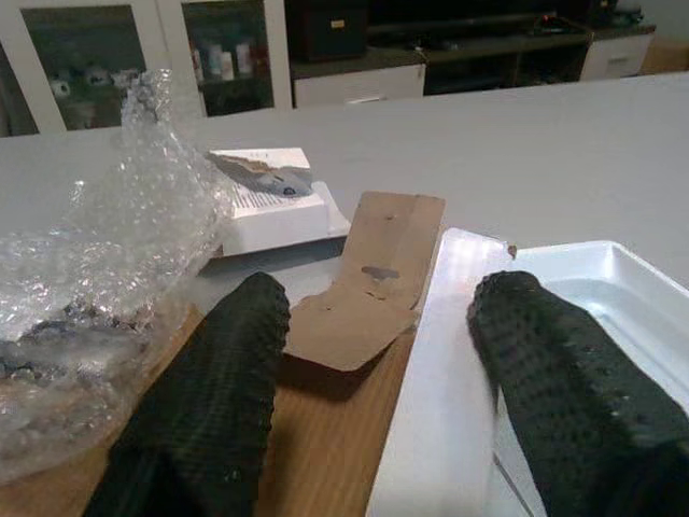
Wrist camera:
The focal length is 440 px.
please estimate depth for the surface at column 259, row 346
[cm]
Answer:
7.8
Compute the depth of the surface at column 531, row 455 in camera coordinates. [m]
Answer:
0.075
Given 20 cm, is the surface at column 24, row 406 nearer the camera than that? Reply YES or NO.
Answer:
YES
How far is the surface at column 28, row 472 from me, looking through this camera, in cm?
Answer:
13.8
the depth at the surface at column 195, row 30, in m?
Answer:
1.095
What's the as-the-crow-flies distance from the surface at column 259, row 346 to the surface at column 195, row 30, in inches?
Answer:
48.1
